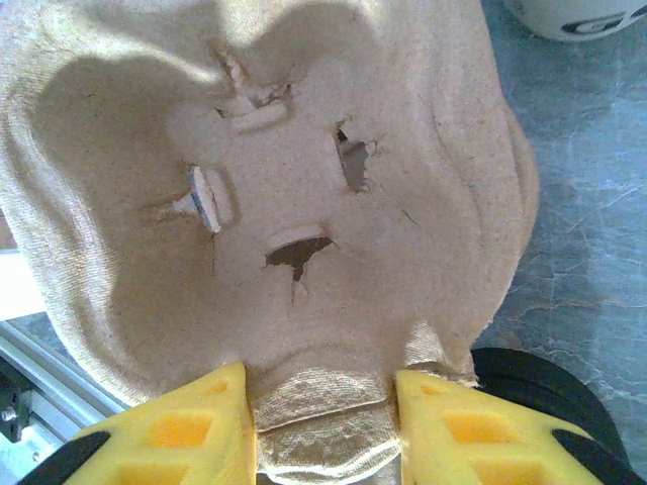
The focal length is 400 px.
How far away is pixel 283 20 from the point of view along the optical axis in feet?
0.307

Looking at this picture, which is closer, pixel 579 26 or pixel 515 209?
pixel 515 209

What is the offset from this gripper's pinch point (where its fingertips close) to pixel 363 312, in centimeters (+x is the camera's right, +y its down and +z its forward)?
(0.8, -1.7, 0.4)

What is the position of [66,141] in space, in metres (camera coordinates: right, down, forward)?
(-0.055, -0.020, 0.082)

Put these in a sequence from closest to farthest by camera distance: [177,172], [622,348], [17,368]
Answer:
[177,172] < [622,348] < [17,368]

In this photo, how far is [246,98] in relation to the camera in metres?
0.111

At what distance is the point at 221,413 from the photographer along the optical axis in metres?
0.070

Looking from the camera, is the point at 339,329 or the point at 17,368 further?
the point at 17,368

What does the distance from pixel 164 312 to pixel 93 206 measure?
0.030 m

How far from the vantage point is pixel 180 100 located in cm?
10.3

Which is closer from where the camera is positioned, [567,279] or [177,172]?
[177,172]

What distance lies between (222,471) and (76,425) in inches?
15.16

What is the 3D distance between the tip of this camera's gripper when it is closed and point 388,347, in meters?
0.017

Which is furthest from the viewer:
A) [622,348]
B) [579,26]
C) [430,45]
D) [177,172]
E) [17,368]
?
[17,368]

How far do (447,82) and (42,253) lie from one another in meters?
0.091

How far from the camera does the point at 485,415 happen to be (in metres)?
0.070

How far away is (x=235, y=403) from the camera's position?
73 mm

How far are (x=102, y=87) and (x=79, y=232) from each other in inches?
1.27

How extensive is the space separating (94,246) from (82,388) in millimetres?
332

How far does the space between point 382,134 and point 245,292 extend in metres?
0.056

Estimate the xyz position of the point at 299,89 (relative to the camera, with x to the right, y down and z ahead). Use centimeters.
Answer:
(-0.8, -4.3, 11.2)

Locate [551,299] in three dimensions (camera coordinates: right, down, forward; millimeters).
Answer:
(97, 26, 170)

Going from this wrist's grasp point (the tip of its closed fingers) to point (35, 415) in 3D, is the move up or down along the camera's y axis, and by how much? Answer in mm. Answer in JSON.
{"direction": "down", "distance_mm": 138}

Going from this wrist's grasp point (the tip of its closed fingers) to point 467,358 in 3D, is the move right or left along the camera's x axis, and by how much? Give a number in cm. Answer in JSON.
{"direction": "right", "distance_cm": 3.3}

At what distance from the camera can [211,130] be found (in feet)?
0.368

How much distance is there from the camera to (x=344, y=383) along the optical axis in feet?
0.274

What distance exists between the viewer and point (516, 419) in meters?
0.068
